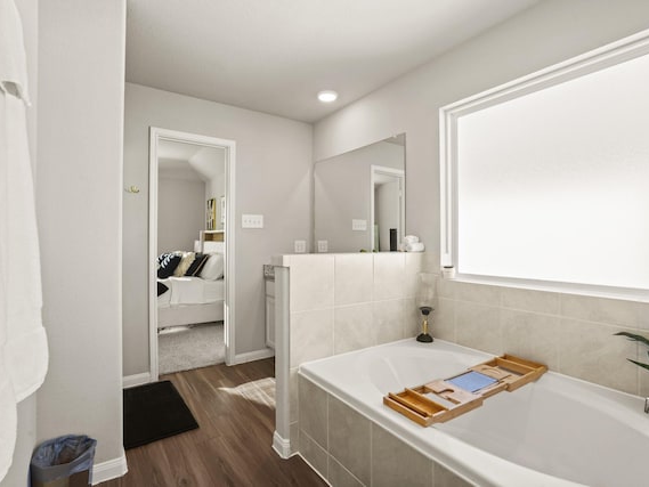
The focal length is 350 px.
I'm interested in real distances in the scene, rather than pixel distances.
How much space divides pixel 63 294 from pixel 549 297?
2331 millimetres

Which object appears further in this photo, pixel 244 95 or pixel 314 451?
pixel 244 95

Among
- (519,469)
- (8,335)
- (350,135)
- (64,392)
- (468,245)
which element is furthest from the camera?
(350,135)

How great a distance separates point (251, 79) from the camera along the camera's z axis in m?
2.80

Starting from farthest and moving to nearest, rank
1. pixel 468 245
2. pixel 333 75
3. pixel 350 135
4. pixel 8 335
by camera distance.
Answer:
pixel 350 135, pixel 333 75, pixel 468 245, pixel 8 335

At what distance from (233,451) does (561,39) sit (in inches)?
109

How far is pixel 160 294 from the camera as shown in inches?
161

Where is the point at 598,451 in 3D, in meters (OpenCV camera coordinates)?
(1.10, 0.84, 1.43)

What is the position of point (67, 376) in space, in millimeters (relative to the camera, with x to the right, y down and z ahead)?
(-1165, 606, 1613)

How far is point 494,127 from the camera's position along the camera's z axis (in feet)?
7.13

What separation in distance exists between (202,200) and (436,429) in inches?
245

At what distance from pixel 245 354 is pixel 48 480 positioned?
6.56 ft

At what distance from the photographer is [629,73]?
1626 millimetres

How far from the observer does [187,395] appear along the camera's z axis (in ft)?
8.66

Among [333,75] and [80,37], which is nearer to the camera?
[80,37]

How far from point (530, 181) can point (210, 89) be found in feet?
8.25

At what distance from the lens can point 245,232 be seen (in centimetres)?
337

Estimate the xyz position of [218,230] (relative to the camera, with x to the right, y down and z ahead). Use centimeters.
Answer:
(-168, -20, 562)

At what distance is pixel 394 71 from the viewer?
103 inches

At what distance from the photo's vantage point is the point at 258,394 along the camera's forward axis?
2.67m

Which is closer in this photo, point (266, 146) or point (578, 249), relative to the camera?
point (578, 249)

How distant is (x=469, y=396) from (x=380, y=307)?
2.61 ft

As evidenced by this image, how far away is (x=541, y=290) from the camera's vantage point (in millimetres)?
1859
